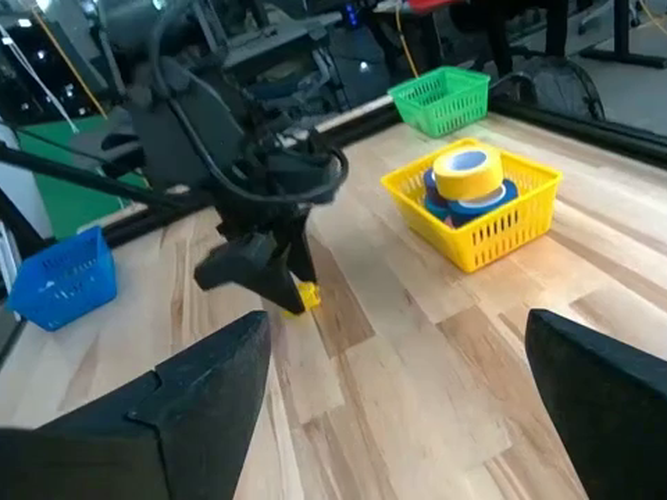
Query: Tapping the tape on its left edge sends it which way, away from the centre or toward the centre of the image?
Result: away from the centre
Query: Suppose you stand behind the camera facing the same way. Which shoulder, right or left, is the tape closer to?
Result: right
